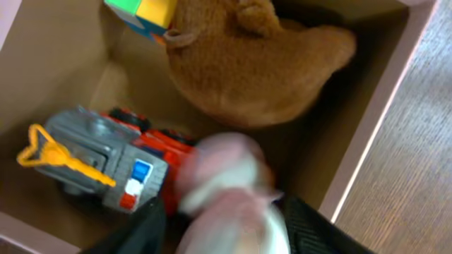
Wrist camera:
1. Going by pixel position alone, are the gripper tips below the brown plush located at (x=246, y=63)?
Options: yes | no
yes
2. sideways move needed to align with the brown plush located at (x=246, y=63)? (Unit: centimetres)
right 1.3 centimetres
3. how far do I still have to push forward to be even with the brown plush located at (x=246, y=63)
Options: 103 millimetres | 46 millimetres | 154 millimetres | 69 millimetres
69 millimetres
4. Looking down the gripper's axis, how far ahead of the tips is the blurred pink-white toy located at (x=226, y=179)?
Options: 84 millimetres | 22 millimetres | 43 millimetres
43 millimetres
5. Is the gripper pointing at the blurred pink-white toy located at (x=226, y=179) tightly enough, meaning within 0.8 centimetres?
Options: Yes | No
No
